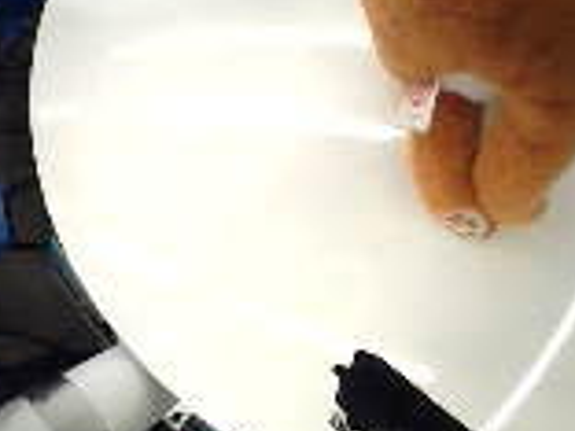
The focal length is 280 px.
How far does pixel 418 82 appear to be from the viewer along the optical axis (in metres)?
0.097

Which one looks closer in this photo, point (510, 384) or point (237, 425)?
point (510, 384)

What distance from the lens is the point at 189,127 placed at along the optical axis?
18.2 cm

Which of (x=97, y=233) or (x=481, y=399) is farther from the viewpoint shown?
(x=97, y=233)

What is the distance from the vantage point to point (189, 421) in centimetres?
30.2

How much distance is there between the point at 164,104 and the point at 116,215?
10.2 cm

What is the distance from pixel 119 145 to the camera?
8.32 inches

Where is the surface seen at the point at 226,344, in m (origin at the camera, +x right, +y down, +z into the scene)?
(-0.044, 0.091, 0.183)

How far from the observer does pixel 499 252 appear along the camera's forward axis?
0.379 ft

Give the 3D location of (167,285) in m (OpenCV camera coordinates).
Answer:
(-0.093, 0.052, 0.200)

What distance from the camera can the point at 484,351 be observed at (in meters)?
0.118

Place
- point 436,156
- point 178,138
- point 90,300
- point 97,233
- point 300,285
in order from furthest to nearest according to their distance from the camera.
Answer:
1. point 90,300
2. point 97,233
3. point 178,138
4. point 300,285
5. point 436,156

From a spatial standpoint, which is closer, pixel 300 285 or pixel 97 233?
pixel 300 285

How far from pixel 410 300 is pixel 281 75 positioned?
14.3cm

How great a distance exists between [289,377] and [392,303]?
87 millimetres

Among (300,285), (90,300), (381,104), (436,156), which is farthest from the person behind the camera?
(90,300)

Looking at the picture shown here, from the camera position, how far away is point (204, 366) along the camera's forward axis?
19.4cm

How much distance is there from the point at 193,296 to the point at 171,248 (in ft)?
0.128

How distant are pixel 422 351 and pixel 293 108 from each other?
153mm

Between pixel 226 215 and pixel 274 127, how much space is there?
6.1 cm

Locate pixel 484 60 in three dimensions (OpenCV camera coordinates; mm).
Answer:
(53, -45, 61)

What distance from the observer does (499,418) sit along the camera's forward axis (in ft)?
0.363

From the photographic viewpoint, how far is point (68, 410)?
151 mm
